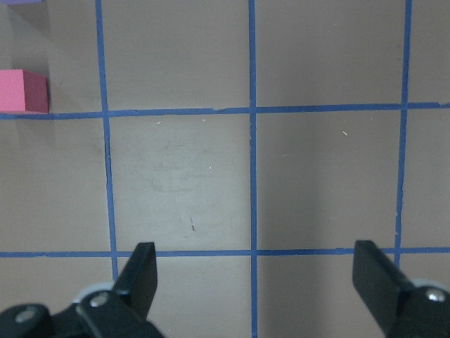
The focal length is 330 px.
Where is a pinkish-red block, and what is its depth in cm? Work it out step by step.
Location: (22, 87)
Edge pixels: (24, 70), (24, 113)
Span in pixels = 113 - 70 = 43 px
Real span ≈ 6.1 cm
Depth = focal length · real span / span in pixels = 330 · 6.1 / 43 = 46.8 cm
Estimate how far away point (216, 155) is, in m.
0.54
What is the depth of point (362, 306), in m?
0.56
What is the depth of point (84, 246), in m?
0.56
